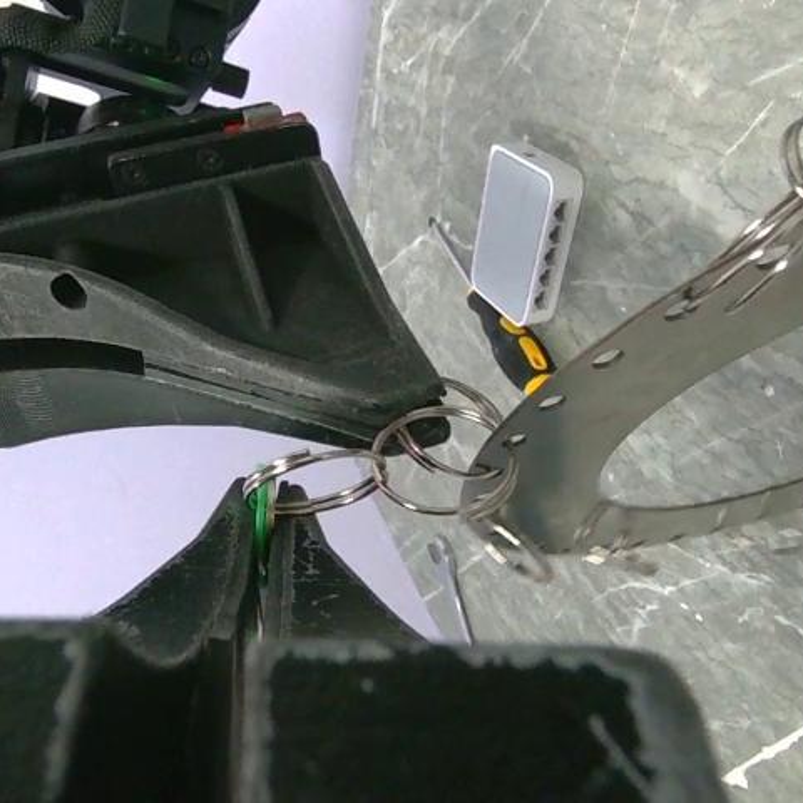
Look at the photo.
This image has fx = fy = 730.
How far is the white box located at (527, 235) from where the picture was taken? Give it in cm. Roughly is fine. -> Its depth is about 45 cm.
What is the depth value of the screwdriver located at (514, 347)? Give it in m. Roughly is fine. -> About 0.49 m from the camera.
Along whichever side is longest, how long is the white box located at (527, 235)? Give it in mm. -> I'd say 109 mm.
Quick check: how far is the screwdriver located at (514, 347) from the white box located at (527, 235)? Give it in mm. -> 77 mm or so.
